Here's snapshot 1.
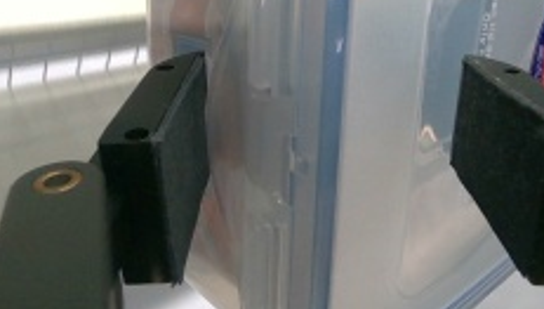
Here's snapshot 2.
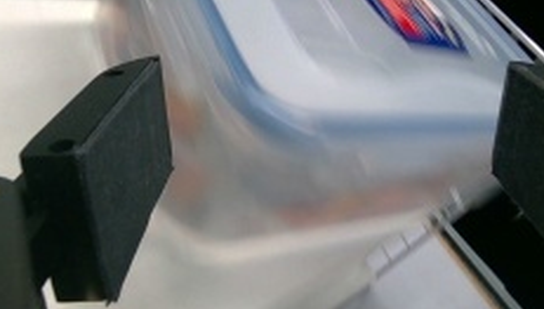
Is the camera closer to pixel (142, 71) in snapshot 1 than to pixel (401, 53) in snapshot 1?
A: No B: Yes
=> A: No
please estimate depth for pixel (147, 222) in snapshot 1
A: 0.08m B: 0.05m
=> A: 0.08m
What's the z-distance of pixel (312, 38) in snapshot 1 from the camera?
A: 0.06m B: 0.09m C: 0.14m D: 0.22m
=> B: 0.09m
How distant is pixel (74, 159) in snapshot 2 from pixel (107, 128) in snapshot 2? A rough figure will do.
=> 0.01m
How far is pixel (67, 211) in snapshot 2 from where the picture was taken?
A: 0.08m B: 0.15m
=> A: 0.08m
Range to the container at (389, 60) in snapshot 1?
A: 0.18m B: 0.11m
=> B: 0.11m
